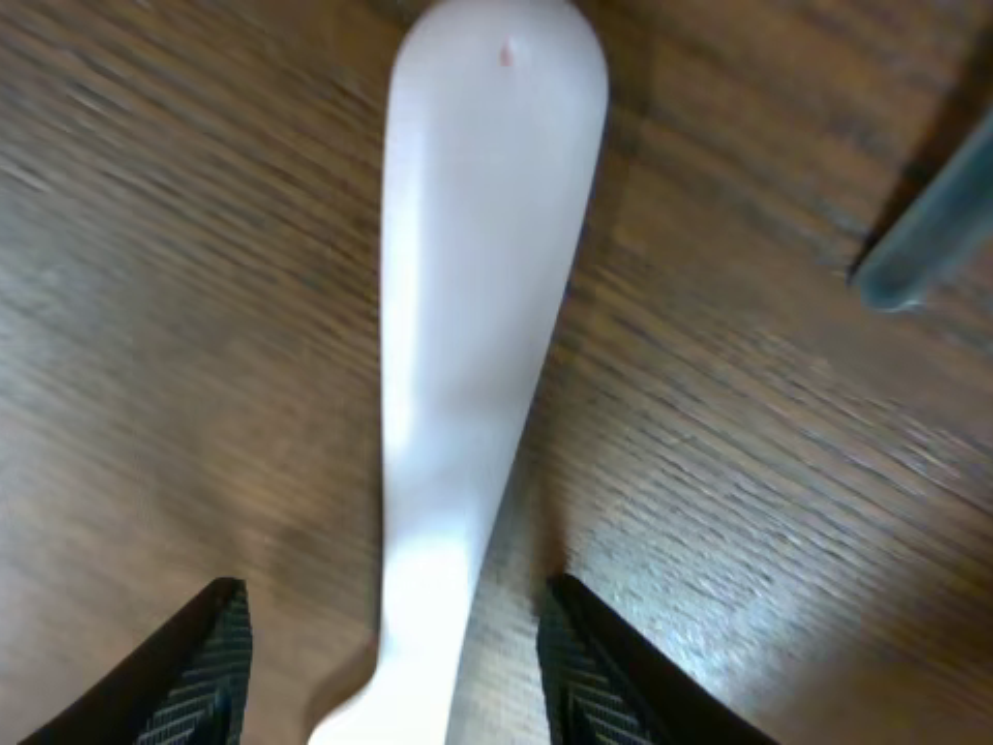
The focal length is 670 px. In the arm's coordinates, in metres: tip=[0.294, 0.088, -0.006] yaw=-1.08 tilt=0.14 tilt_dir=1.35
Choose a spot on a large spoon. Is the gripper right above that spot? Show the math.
Large spoon: pixel (501, 79)
Spot straight below the gripper: (393, 604)
Error right in the picture ≈ 0.011 m
Error up in the picture ≈ 0.069 m
Picture right, in the arm's axes = (cos(yaw), sin(yaw)) = (cos(-1.08), sin(-1.08)) = (0.471, -0.882)
Picture up, in the arm's axes = (-sin(yaw), cos(yaw)) = (0.882, 0.471)
Move = error right × picture right + error up × picture up = 0.011 × (0.471, -0.882) + 0.069 × (0.882, 0.471) = (0.066, 0.023) m
Target = tip + move = (0.294, 0.088) + (0.066, 0.023) = (0.360, 0.111) m
Distance to move = √(0.066² + 0.023²) = 0.070 m
Lined up (within 0.02 m)? 0.070 ≥ 0.02, so no
